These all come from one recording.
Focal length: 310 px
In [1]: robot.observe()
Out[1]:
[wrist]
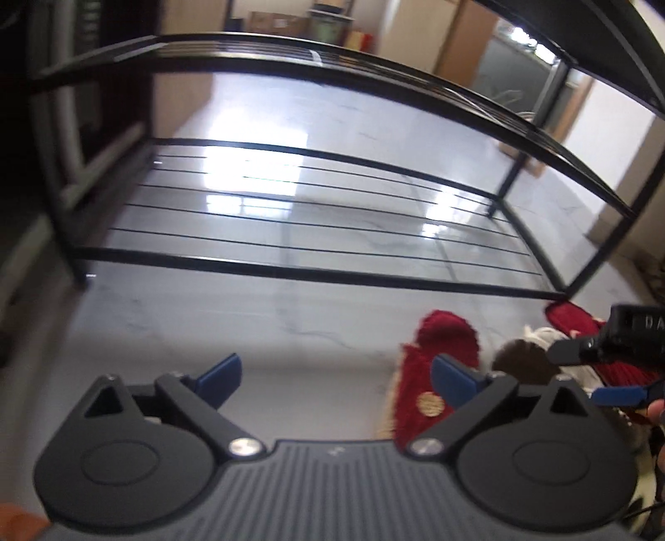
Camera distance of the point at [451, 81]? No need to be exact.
1.95 m.
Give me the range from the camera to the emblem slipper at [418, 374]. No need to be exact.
0.30 m.
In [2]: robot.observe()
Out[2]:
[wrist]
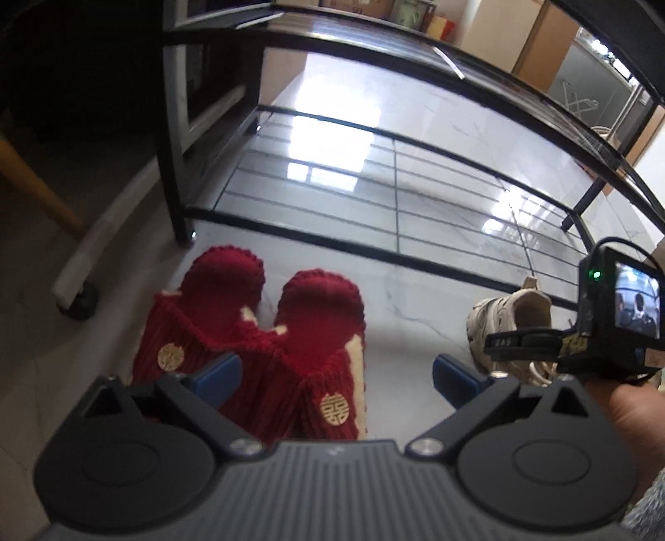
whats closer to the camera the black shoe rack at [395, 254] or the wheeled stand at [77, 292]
The wheeled stand.
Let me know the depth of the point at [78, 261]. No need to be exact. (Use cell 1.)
0.26 m.
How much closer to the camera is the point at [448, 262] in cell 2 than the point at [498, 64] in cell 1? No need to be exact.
1.40 m.
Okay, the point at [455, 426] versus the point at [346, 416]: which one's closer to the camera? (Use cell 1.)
The point at [455, 426].
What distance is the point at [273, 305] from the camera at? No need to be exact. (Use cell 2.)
0.33 m.
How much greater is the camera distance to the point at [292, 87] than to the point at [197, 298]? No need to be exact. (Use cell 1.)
0.72 m.
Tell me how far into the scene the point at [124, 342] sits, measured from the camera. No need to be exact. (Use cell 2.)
0.27 m.
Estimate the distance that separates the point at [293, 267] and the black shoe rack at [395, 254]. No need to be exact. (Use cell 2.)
0.12 m.
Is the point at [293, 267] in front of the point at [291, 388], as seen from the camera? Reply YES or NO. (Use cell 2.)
NO.
